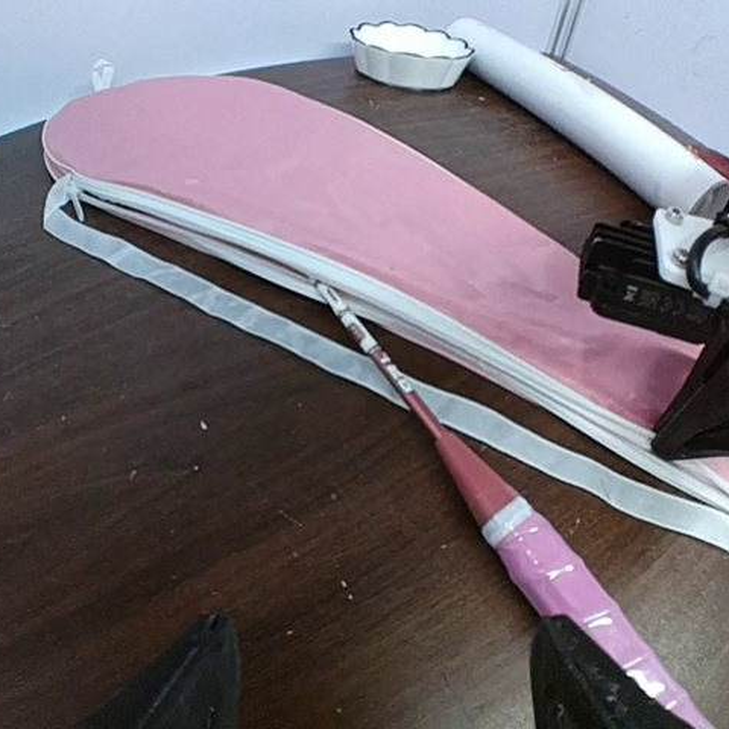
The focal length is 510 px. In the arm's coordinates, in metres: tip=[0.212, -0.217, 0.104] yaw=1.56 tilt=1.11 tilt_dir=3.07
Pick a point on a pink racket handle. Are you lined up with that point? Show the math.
Pink racket handle: at (544, 568)
Going straight down, the gripper lands at: (352, 684)
Gap right in the image ~ 0.071 m
Gap up in the image ~ 0.041 m
Image right, in the arm's axes = (cos(yaw), sin(yaw)) = (cos(1.56), sin(1.56)) = (0.011, 1.000)
Image up, in the arm's axes = (-sin(yaw), cos(yaw)) = (-1.000, 0.011)
Move = gap right * image right + gap up * image up = 0.071 * (0.011, 1.000) + 0.041 * (-1.000, 0.011) = (-0.040, 0.071) m
Goal = tip + move = (0.212, -0.217) + (-0.040, 0.071) = (0.172, -0.146) m
Distance to move = sqrt((-0.040)**2 + 0.071**2) = 0.081 m
Lined up (within 0.02 m)? 0.081 >= 0.02, so no
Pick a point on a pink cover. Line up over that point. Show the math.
Pink cover: at (243, 151)
Going straight down, the gripper lands at: (352, 684)
Gap right in the image ~ -0.095 m
Gap up in the image ~ 0.319 m
Image right, in the arm's axes = (cos(yaw), sin(yaw)) = (cos(1.56), sin(1.56)) = (0.011, 1.000)
Image up, in the arm's axes = (-sin(yaw), cos(yaw)) = (-1.000, 0.011)
Move = gap right * image right + gap up * image up = -0.095 * (0.011, 1.000) + 0.319 * (-1.000, 0.011) = (-0.320, -0.091) m
Goal = tip + move = (0.212, -0.217) + (-0.320, -0.091) = (-0.108, -0.308) m
Distance to move = sqrt((-0.320)**2 + (-0.091)**2) = 0.333 m
Lined up to begin with (within 0.02 m)? 0.333 >= 0.02, so no
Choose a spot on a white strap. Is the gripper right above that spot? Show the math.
White strap: at (679, 515)
Going straight down, the gripper lands at: (352, 684)
Gap right in the image ~ 0.161 m
Gap up in the image ~ 0.071 m
Image right, in the arm's axes = (cos(yaw), sin(yaw)) = (cos(1.56), sin(1.56)) = (0.011, 1.000)
Image up, in the arm's axes = (-sin(yaw), cos(yaw)) = (-1.000, 0.011)
Move = gap right * image right + gap up * image up = 0.161 * (0.011, 1.000) + 0.071 * (-1.000, 0.011) = (-0.069, 0.162) m
Goal = tip + move = (0.212, -0.217) + (-0.069, 0.162) = (0.143, -0.055) m
Distance to move = sqrt((-0.069)**2 + 0.162**2) = 0.176 m
Lined up (within 0.02 m)? 0.176 >= 0.02, so no
